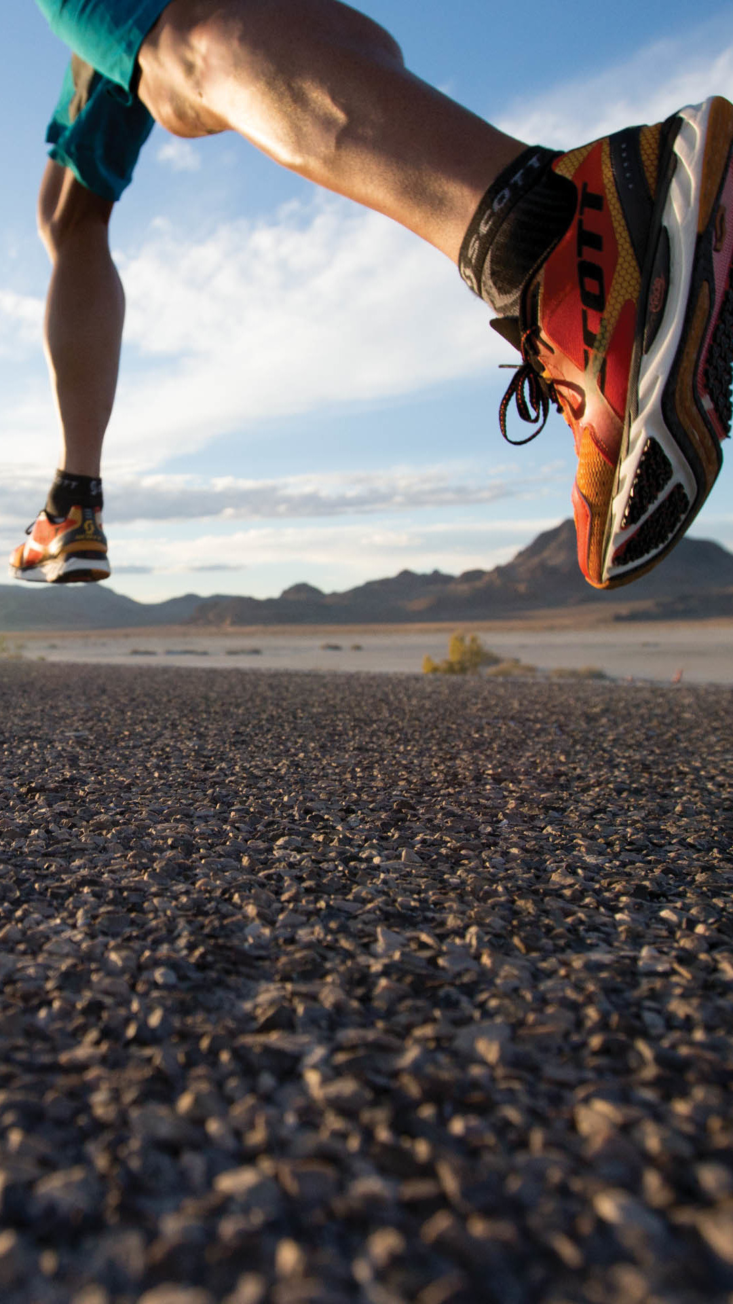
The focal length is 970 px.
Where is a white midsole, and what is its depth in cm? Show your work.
Position in the image: (666, 338)
Opposite edges: (618, 576), (708, 99)
Span in pixels = √((708 − 618)² + (576 − 99)²) = 485 px
True span ≈ 27.4 cm
Depth = focal length × true span / span in pixels = 970 × 27.4 / 485 = 54.8 cm
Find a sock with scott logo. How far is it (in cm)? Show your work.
Position in the image: (516, 228)
Opposite edges: (484, 299), (552, 150)
Span in pixels = √((552 − 484)² + (299 − 150)²) = 164 px
True span ≈ 9.4 cm
Depth = focal length × true span / span in pixels = 970 × 9.4 / 164 = 55.6 cm
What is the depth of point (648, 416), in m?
0.56
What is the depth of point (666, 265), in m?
0.55
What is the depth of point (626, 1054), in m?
0.37
